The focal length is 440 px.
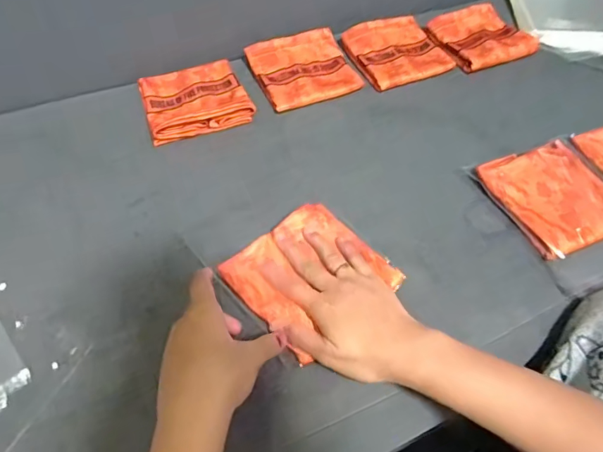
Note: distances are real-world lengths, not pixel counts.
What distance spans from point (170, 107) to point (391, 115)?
0.911 ft

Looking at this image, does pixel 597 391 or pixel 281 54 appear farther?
pixel 281 54

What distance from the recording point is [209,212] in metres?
0.467

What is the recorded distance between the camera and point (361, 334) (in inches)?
13.52

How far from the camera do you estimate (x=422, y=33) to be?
63.6 centimetres

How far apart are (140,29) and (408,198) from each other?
58.0 cm

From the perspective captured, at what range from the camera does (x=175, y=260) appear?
418 millimetres

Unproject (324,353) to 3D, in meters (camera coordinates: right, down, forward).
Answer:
(0.018, 0.101, 0.351)

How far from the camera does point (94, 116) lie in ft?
1.733

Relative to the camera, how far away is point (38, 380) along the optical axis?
0.363 meters

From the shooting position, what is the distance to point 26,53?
678mm

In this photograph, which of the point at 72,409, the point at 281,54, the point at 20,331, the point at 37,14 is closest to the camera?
the point at 72,409

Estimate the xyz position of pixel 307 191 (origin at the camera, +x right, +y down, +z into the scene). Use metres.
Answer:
(0.007, -0.038, 0.487)

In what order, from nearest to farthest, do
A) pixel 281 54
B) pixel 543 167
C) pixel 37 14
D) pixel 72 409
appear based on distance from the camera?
pixel 72 409 → pixel 543 167 → pixel 281 54 → pixel 37 14

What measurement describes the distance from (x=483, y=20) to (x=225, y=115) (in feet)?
1.426

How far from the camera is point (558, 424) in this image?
0.943 ft

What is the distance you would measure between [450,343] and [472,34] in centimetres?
49.3

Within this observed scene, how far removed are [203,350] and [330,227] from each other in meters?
0.191

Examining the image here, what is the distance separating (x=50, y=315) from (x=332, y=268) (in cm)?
25.1

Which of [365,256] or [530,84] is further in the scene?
[530,84]

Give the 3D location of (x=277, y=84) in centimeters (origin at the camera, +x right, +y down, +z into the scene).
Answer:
(-3.0, -18.5, 56.5)

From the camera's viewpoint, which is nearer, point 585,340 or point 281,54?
point 585,340

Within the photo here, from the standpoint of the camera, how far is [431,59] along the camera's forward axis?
0.607m
